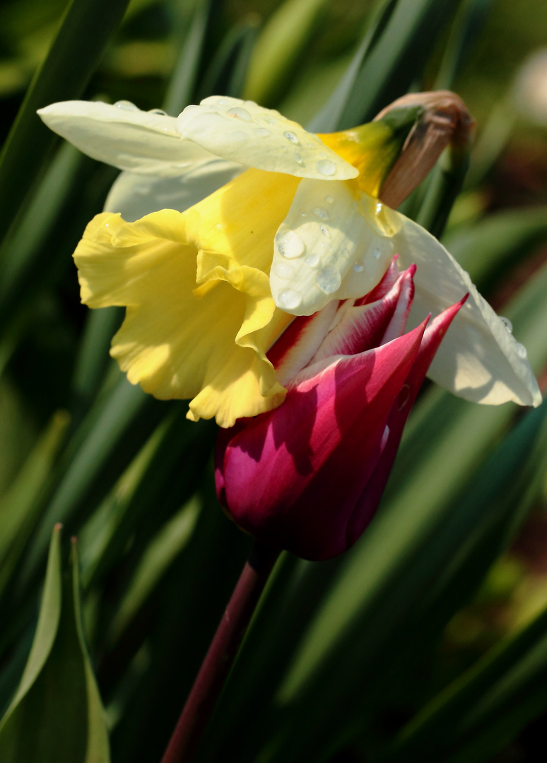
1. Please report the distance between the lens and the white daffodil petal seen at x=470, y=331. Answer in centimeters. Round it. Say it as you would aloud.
Eighteen centimetres
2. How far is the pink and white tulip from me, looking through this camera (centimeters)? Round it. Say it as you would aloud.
Sixteen centimetres
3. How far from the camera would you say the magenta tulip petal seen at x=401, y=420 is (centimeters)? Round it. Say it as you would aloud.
Seventeen centimetres
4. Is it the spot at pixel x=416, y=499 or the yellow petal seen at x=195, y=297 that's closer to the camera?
The yellow petal seen at x=195, y=297
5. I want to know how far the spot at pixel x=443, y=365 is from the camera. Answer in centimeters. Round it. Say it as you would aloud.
Nineteen centimetres
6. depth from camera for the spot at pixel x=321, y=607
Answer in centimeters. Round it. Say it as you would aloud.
Twenty-seven centimetres
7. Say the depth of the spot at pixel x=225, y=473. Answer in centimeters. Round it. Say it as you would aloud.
Seventeen centimetres
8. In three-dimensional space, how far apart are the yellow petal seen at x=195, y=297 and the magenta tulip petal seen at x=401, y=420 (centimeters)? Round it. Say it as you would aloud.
Five centimetres
